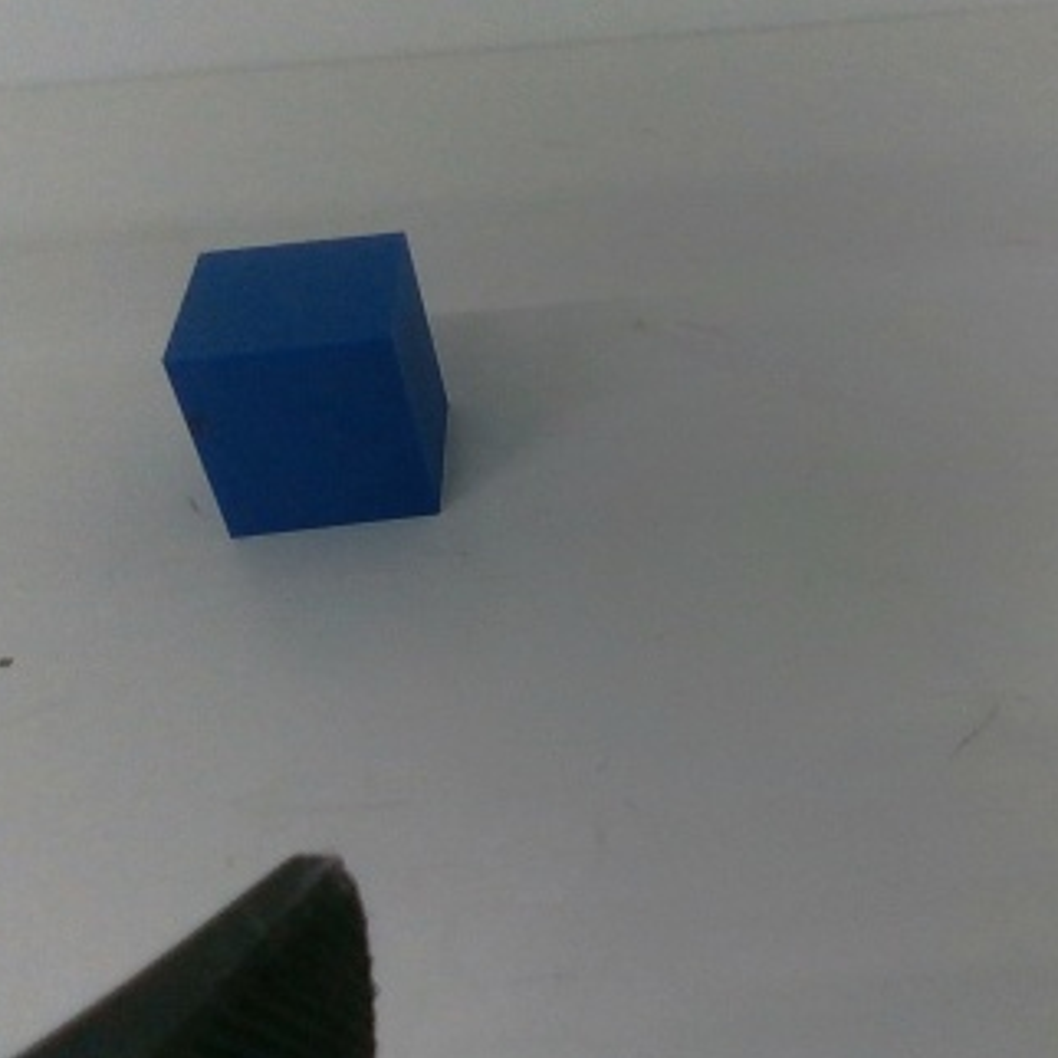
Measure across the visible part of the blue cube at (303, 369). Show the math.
Real size ~ 7.0 cm
Edges: (289, 246), (322, 526)
Apparent size = sqrt((322 - 289)**2 + (526 - 246)**2) = 282 px
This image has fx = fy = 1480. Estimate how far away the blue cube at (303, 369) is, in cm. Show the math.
Distance = focal length * real size / apparent size = 1480 * 7.0 / 282 = 36.7 cm
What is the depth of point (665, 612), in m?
0.339
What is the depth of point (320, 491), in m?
0.363
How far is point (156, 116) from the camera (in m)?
0.571
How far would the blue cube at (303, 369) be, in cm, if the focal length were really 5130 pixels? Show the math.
Distance = focal length * real size / apparent size = 5130 * 7.0 / 282 = 127.3 cm
